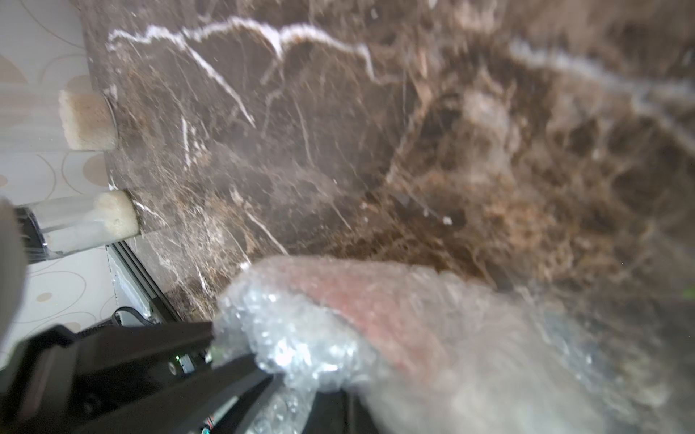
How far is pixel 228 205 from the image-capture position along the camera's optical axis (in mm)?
193

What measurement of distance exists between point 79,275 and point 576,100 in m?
0.698

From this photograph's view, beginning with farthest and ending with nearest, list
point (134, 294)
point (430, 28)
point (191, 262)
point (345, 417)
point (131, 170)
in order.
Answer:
point (134, 294)
point (131, 170)
point (191, 262)
point (430, 28)
point (345, 417)

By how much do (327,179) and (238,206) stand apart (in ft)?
0.295

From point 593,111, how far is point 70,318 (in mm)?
762

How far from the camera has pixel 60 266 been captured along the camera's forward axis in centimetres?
42.7

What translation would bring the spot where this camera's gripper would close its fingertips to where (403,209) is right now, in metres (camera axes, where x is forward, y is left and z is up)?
(0.016, -0.026, 0.053)

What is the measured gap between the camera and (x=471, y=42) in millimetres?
83

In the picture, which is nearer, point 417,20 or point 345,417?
point 345,417

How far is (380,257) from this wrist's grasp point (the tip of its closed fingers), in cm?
4.6

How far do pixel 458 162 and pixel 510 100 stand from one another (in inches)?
0.95

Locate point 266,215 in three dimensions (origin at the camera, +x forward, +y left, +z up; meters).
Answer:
(0.168, 0.055, 0.000)

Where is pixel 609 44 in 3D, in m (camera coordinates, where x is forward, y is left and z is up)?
(0.067, -0.072, 0.044)

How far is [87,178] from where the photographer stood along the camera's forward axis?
391 millimetres

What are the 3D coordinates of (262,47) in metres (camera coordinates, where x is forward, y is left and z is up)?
(0.135, 0.046, 0.087)

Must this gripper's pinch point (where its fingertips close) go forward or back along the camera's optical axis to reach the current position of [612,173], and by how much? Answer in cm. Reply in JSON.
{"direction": "back", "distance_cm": 2.3}

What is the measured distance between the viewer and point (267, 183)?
0.523 feet

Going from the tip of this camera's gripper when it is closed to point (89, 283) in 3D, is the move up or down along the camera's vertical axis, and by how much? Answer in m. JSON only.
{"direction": "down", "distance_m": 0.072}

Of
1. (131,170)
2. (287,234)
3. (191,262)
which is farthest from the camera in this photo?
(131,170)

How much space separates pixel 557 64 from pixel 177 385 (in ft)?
0.546

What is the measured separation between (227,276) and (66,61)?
0.364 meters

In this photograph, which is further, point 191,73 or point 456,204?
point 191,73

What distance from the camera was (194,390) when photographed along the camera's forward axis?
0.305 feet

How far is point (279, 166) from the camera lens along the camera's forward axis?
0.150 meters

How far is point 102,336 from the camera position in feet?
0.345

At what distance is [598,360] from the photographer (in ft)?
0.278

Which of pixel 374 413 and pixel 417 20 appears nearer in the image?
pixel 374 413
